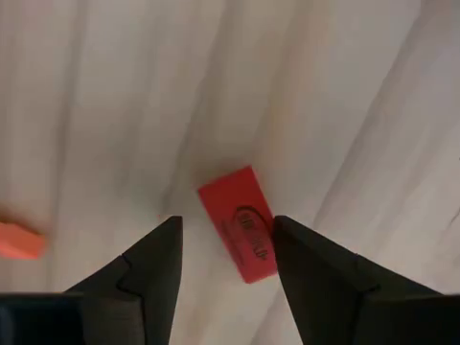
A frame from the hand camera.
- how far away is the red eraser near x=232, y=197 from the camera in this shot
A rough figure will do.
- Around 11 cm
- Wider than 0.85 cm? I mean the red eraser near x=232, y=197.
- Yes
